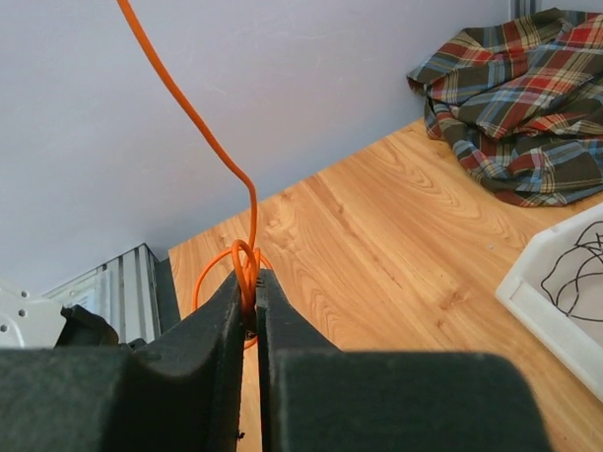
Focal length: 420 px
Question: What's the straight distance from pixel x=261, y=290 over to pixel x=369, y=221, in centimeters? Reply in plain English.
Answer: A string stretched from pixel x=261, y=290 to pixel x=369, y=221 would measure 45.5cm.

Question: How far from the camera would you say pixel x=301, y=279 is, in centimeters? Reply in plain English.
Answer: In camera coordinates, pixel x=301, y=279 has a depth of 52.7cm.

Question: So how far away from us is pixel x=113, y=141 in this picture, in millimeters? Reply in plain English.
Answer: The distance from the camera to pixel x=113, y=141 is 593mm.

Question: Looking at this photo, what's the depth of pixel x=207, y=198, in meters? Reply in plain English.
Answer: From the viewpoint of this photo, pixel x=207, y=198 is 0.696m away.

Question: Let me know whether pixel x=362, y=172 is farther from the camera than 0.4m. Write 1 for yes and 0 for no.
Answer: 1

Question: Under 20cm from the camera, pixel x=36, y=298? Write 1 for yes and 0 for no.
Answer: 0

